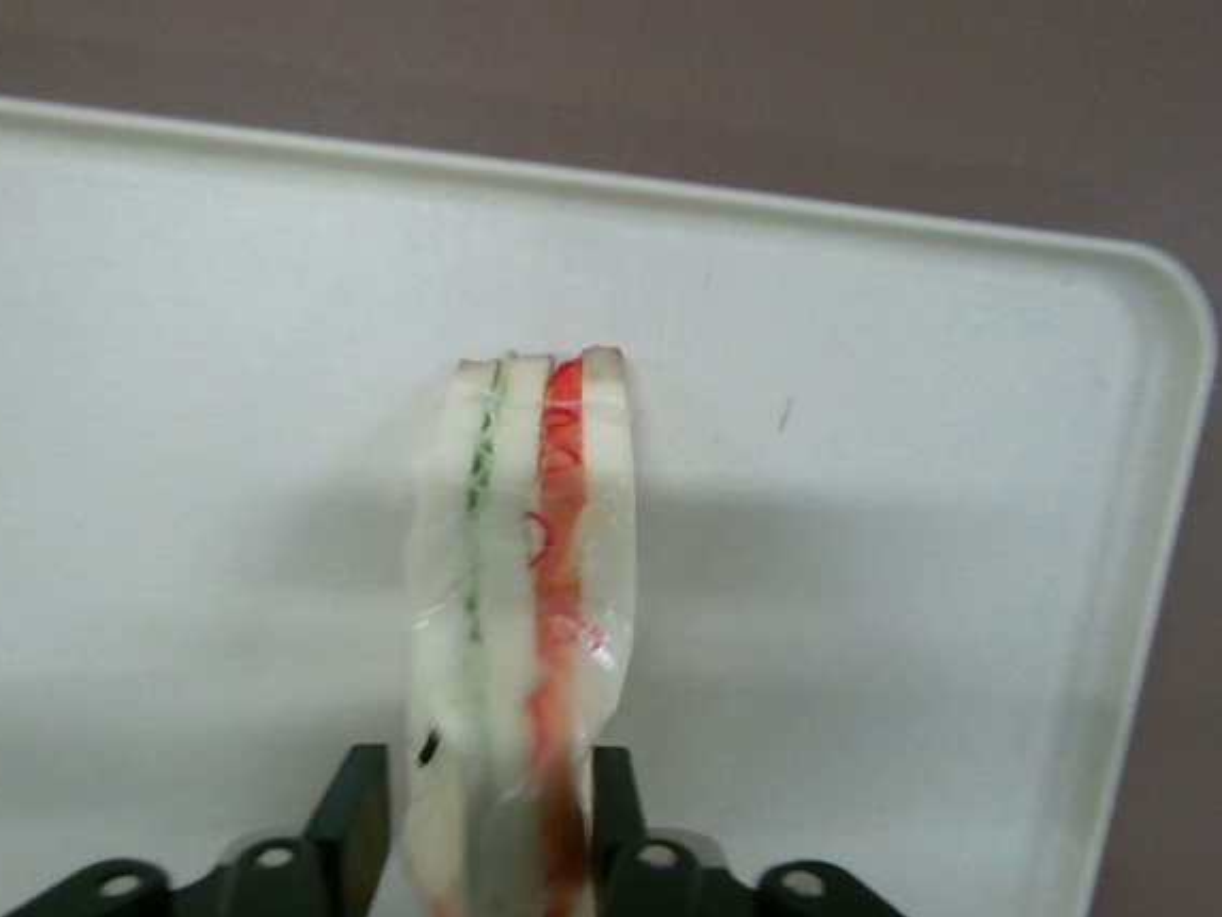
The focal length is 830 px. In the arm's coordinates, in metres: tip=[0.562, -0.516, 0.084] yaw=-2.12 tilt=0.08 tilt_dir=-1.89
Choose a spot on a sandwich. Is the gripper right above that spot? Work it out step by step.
Sandwich: pixel (521, 553)
Going straight down, the gripper lands at: (492, 787)
Gap right in the image ~ 0.008 m
Gap up in the image ~ 0.043 m
Image right, in the arm's axes = (cos(yaw), sin(yaw)) = (cos(-2.12), sin(-2.12)) = (-0.522, -0.853)
Image up, in the arm's axes = (-sin(yaw), cos(yaw)) = (0.853, -0.522)
Move = gap right * image right + gap up * image up = 0.008 * (-0.522, -0.853) + 0.043 * (0.853, -0.522) = (0.033, -0.029) m
New position = tip + move = (0.562, -0.516) + (0.033, -0.029) = (0.595, -0.545) m
Distance to move = sqrt(0.033**2 + (-0.029)**2) = 0.044 m
Lined up (within 0.02 m)? 0.044 >= 0.02, so no
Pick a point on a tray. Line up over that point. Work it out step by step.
Tray: pixel (120, 429)
Going straight down, the gripper lands at: (492, 787)
Gap right in the image ~ -0.099 m
Gap up in the image ~ 0.070 m
Image right, in the arm's axes = (cos(yaw), sin(yaw)) = (cos(-2.12), sin(-2.12)) = (-0.522, -0.853)
Image up, in the arm's axes = (-sin(yaw), cos(yaw)) = (0.853, -0.522)
Move = gap right * image right + gap up * image up = -0.099 * (-0.522, -0.853) + 0.070 * (0.853, -0.522) = (0.111, 0.048) m
New position = tip + move = (0.562, -0.516) + (0.111, 0.048) = (0.673, -0.468) m
Distance to move = sqrt(0.111**2 + 0.048**2) = 0.121 m
Lined up to begin with (within 0.02 m)? 0.121 >= 0.02, so no
